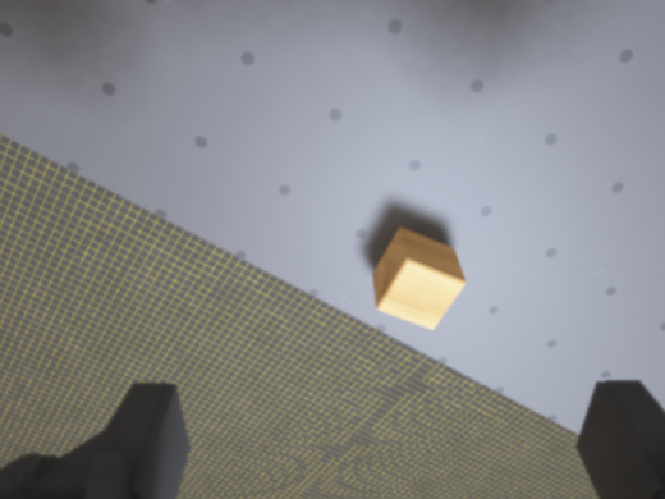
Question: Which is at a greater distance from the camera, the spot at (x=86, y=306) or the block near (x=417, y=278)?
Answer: The spot at (x=86, y=306)

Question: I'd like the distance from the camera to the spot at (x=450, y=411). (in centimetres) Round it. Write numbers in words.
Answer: One hundred seventeen centimetres

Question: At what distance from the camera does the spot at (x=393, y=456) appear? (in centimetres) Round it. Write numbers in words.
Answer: One hundred twenty-five centimetres

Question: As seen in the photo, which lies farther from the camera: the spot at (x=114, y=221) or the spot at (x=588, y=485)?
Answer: The spot at (x=588, y=485)

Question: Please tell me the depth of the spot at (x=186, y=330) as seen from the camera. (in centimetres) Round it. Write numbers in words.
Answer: One hundred five centimetres

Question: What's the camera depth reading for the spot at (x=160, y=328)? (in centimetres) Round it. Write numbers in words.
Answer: One hundred five centimetres

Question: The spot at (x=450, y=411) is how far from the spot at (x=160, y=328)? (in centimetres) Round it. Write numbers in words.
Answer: Sixty-one centimetres

